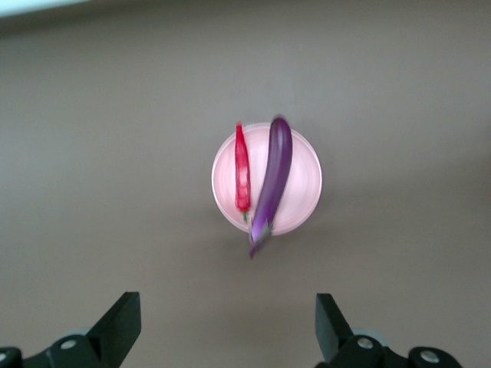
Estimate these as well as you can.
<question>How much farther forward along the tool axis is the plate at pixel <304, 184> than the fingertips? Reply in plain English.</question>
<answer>Along where the gripper points, the separation between its tips and the plate at pixel <304, 184> is 15.0 inches.</answer>
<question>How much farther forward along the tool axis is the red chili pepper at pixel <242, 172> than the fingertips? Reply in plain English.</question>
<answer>Along where the gripper points, the separation between its tips and the red chili pepper at pixel <242, 172> is 14.6 inches.</answer>
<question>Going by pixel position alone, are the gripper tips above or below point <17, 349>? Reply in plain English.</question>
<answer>The gripper tips appear above point <17, 349> in the image.</answer>
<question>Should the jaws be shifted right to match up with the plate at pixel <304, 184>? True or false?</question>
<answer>True.</answer>
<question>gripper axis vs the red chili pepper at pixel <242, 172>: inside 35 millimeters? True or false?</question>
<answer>False.</answer>
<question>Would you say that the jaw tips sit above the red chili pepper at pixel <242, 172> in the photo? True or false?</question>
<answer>False.</answer>
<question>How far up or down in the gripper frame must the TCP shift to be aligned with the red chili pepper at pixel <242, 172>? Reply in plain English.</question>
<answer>The TCP, moving up or down in the gripper frame to center on the red chili pepper at pixel <242, 172>, needs to go 2.2 inches up.</answer>
